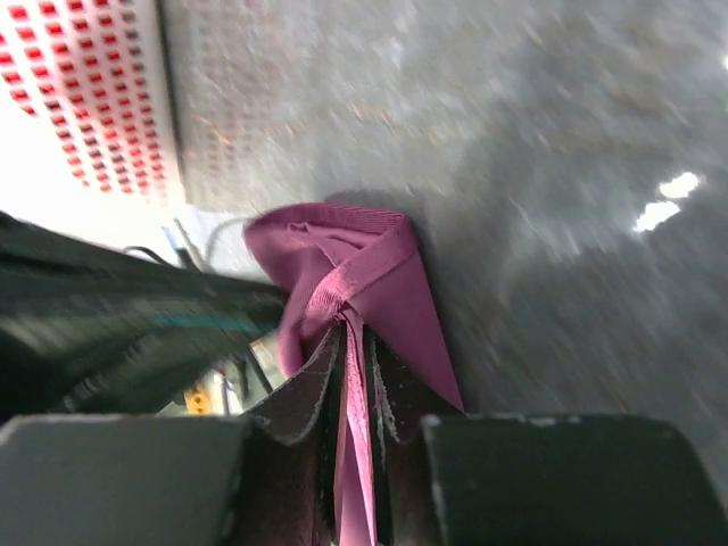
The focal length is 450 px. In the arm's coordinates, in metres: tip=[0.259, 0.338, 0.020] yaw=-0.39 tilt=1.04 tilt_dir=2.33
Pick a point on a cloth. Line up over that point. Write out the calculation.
Cloth: at (347, 262)
Going straight down, the gripper lands at: (383, 325)
Gap right in the image ≈ 0.008 m, ignoring height (the point only appears left of the landing spot because of the viewpoint)
Gap up in the image ≈ 0.034 m
Image right, in the arm's axes = (cos(yaw), sin(yaw)) = (cos(-0.39), sin(-0.39)) = (0.925, -0.380)
Image up, in the arm's axes = (-sin(yaw), cos(yaw)) = (0.380, 0.925)
Move = gap right * image right + gap up * image up = 0.008 * (0.925, -0.380) + 0.034 * (0.380, 0.925) = (0.020, 0.028) m
Target = tip + move = (0.259, 0.338) + (0.020, 0.028) = (0.279, 0.366) m
Distance to move = sqrt(0.020^2 + 0.028^2) = 0.034 m
Lined up to begin with (within 0.02 m)? 0.034 >= 0.02, so no
